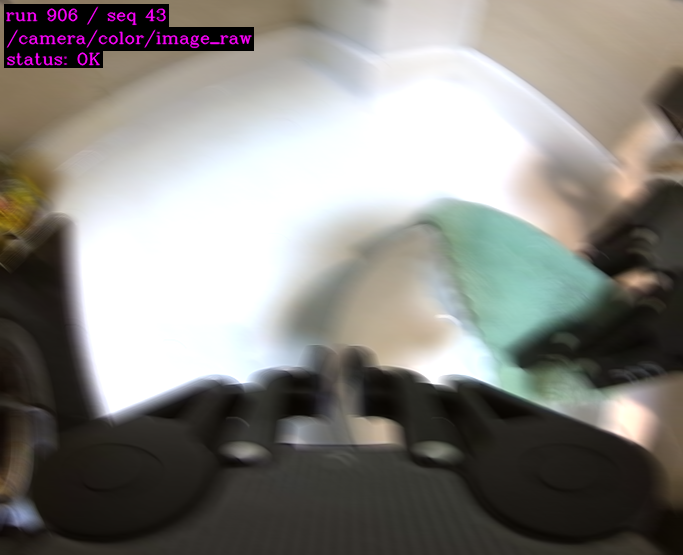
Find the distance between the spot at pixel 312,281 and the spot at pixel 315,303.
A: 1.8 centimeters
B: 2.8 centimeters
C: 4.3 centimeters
A
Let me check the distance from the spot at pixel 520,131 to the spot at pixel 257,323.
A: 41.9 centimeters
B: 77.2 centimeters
A
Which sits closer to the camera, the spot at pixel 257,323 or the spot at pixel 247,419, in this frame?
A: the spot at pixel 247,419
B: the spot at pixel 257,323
A
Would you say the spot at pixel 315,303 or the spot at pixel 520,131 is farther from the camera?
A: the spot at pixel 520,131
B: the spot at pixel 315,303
A
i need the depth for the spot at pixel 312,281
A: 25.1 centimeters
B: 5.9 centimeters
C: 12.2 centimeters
A
